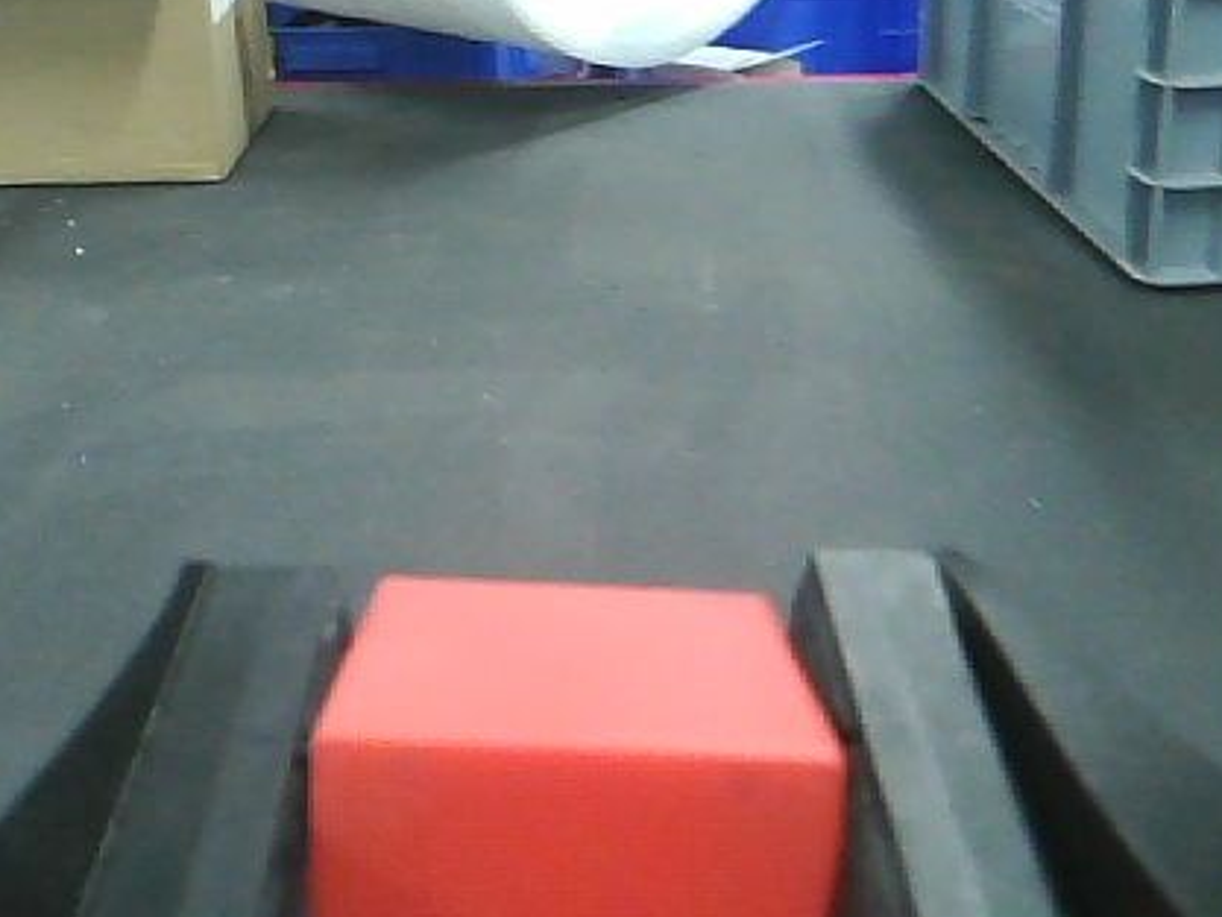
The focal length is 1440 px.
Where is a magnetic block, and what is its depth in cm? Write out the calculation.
Pixel: (584, 783)
Endpoints: (315, 793), (842, 793)
Size in the image = 842 - 315 = 527 px
True size ≈ 3.2 cm
Depth = focal length · true size / size in the image = 1440 · 3.2 / 527 = 8.7 cm
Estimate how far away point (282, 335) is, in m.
0.901
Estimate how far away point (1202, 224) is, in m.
0.885
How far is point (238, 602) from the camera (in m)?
0.100
